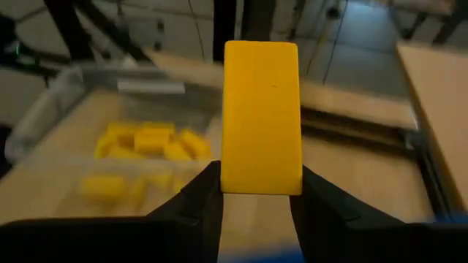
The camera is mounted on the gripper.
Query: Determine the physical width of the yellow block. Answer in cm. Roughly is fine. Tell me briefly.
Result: Maybe 3 centimeters.
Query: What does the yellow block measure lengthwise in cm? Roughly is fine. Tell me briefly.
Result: Probably 6 centimeters.
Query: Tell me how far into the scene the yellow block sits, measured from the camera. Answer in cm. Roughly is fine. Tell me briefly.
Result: 9 centimeters, roughly.
